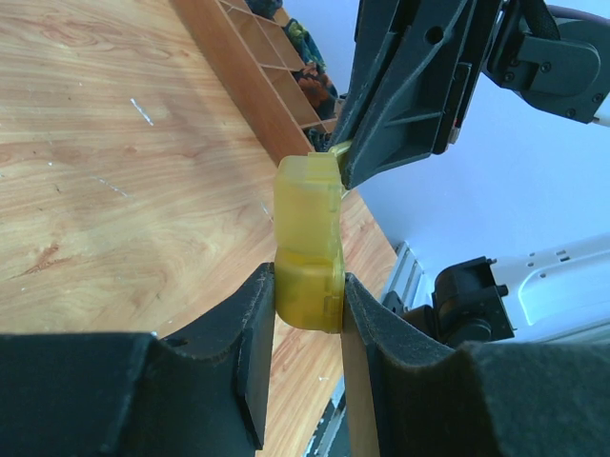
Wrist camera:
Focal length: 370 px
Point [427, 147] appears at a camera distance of 0.212 m.
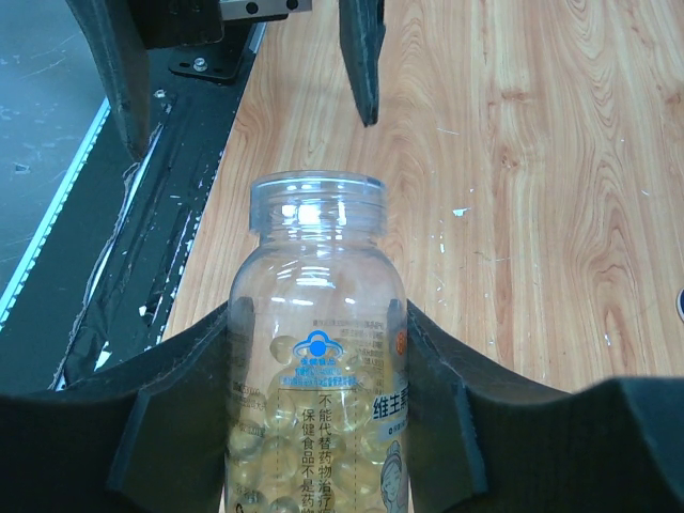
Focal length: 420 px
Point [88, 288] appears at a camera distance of 0.322 m.
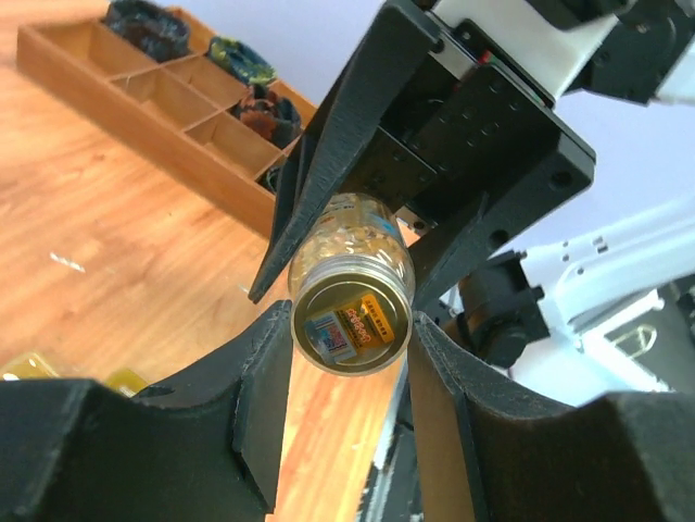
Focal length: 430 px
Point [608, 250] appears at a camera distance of 0.357 m.
